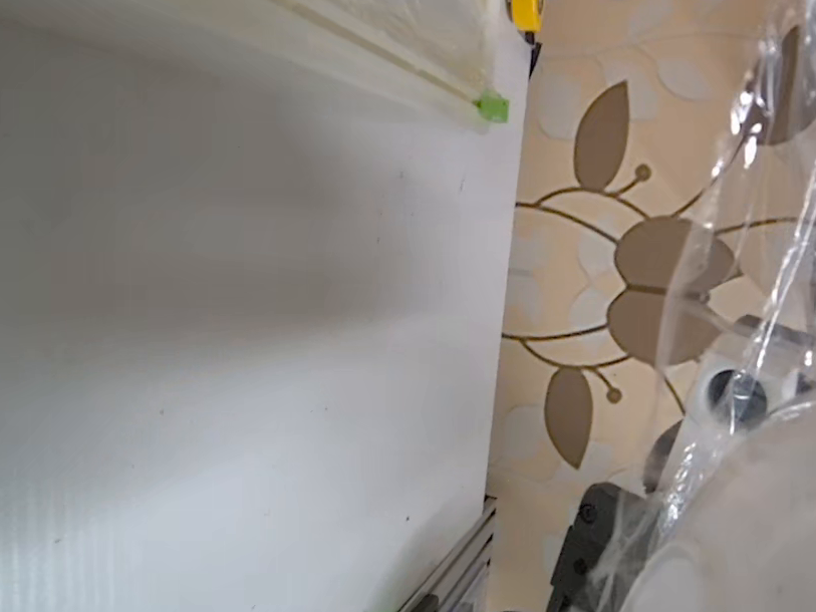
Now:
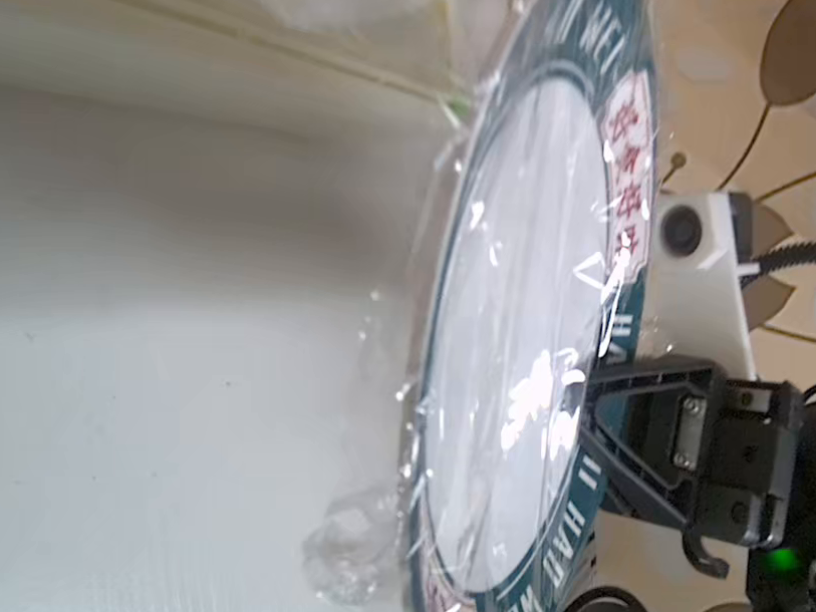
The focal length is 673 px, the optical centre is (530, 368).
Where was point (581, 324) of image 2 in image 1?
moved
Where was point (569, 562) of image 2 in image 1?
moved
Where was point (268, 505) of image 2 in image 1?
[191, 558]
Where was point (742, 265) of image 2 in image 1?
moved
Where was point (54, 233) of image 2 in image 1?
out of view
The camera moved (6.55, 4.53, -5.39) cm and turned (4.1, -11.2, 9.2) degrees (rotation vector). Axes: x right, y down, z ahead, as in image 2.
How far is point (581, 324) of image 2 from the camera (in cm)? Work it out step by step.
Match in image 1: it moved, so can't triangulate
Depth: about 21.9 cm
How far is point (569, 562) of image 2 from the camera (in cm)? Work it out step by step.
Match in image 1: it moved, so can't triangulate
Depth: about 24.3 cm
